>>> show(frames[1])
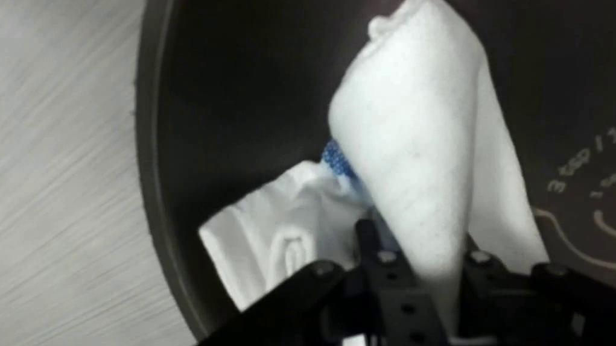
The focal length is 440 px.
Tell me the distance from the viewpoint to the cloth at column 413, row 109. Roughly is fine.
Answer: 5 in
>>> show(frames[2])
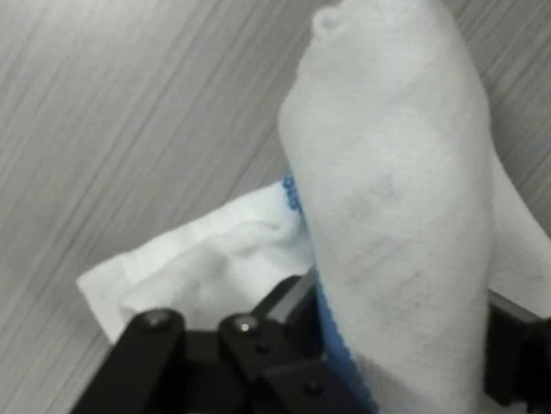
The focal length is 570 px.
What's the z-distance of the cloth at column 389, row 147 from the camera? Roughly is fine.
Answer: 5 in
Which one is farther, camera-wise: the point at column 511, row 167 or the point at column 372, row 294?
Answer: the point at column 511, row 167
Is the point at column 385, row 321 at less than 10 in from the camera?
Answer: yep
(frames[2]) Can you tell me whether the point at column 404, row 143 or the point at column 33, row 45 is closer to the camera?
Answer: the point at column 404, row 143
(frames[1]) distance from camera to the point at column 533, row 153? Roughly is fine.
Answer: 6 in
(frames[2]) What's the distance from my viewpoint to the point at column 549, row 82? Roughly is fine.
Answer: 6 in
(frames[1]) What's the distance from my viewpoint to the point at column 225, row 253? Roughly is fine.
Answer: 6 in
